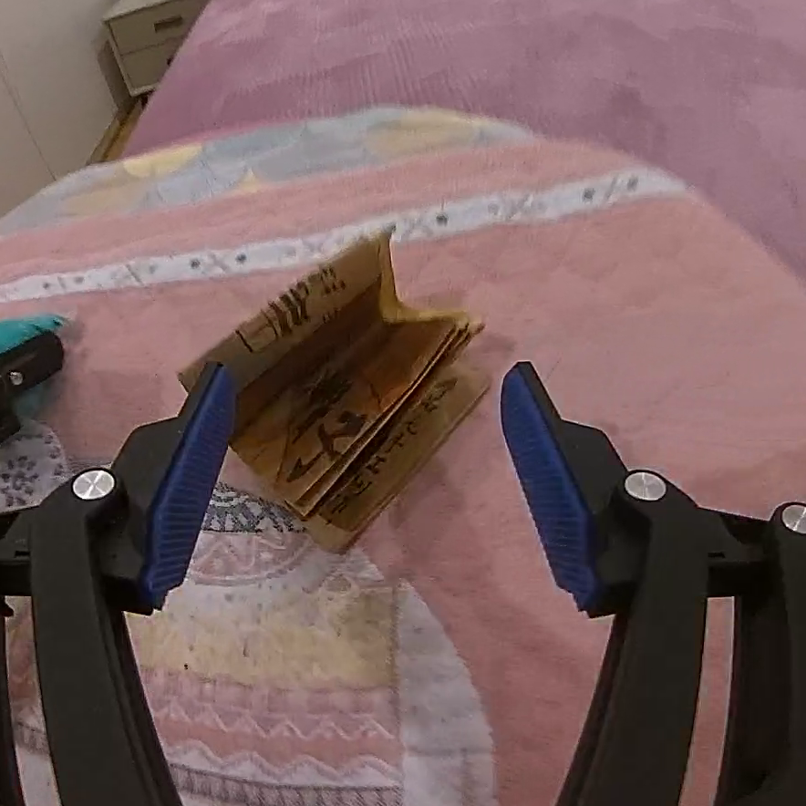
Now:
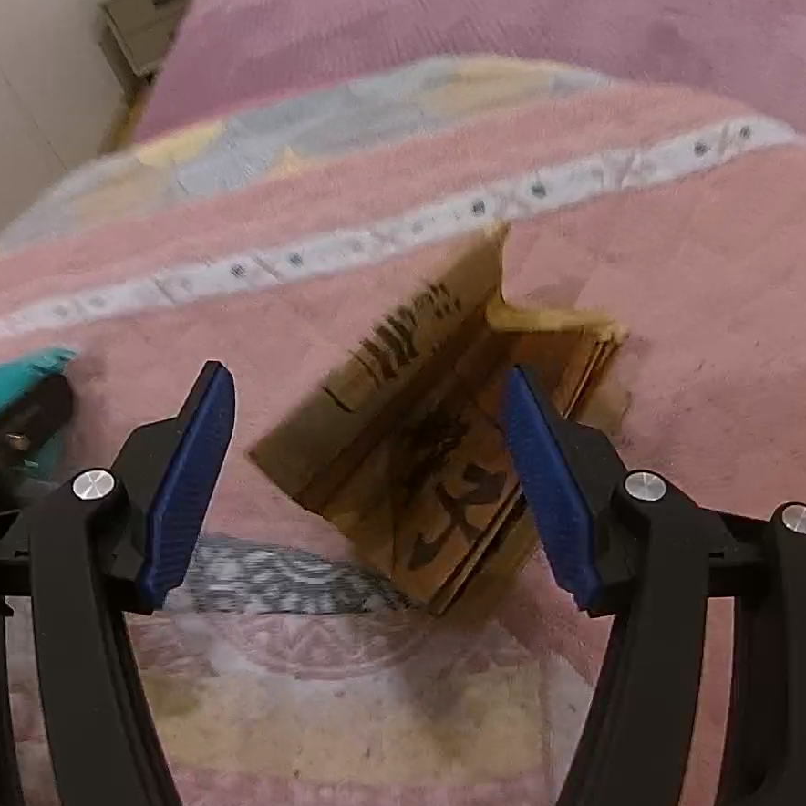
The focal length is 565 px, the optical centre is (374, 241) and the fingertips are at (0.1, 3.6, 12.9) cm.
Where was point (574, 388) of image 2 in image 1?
[427, 363]
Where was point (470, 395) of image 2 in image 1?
[357, 365]
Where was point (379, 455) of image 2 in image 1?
[282, 404]
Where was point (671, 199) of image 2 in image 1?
[554, 233]
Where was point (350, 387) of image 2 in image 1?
[256, 333]
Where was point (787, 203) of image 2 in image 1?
[660, 243]
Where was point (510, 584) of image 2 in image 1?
[373, 519]
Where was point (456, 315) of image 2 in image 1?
[342, 294]
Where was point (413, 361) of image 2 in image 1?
[305, 323]
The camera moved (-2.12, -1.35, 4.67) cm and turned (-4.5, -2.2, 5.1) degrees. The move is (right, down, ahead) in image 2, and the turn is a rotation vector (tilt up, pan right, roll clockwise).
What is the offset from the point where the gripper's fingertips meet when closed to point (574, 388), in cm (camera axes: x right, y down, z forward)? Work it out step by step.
Same point in image 1: (427, 363)
Lens distortion: too large to triangulate
Estimated depth ≈ 12.7 cm
Right of the camera ≈ 4.8 cm
Down from the camera ≈ 3.6 cm
Offset = (right, down, depth) − fingertips = (4.8, 3.6, 12.7) − (0.1, 3.6, 12.9) = (4.7, 0.0, -0.2) cm
Between the fingers? maybe
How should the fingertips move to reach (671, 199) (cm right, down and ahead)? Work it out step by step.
Same point in image 1: (554, 233)
Lens distortion: too large to triangulate
Estimated depth ≈ 17.7 cm
Right of the camera ≈ 10.4 cm
Down from the camera ≈ -1.5 cm
Offset = (right, down, depth) − fingertips = (10.4, -1.5, 17.7) − (0.1, 3.6, 12.9) = (10.3, -5.1, 4.8) cm
Between the fingers? no
